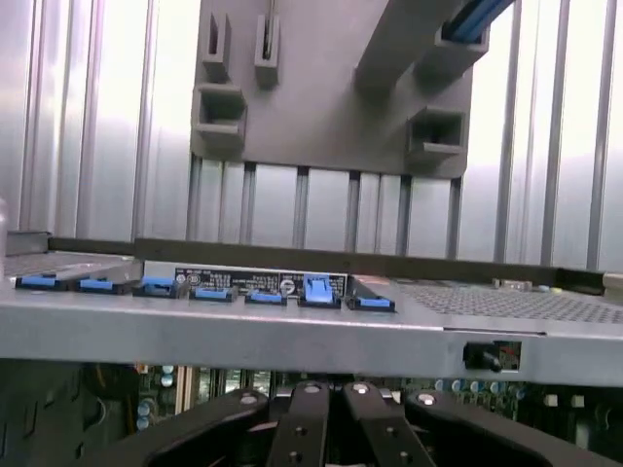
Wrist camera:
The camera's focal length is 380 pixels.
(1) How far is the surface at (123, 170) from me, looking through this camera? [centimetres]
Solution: ~28 cm.
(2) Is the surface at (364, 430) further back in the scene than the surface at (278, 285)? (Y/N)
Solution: N.
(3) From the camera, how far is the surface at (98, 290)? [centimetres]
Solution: ~14 cm.
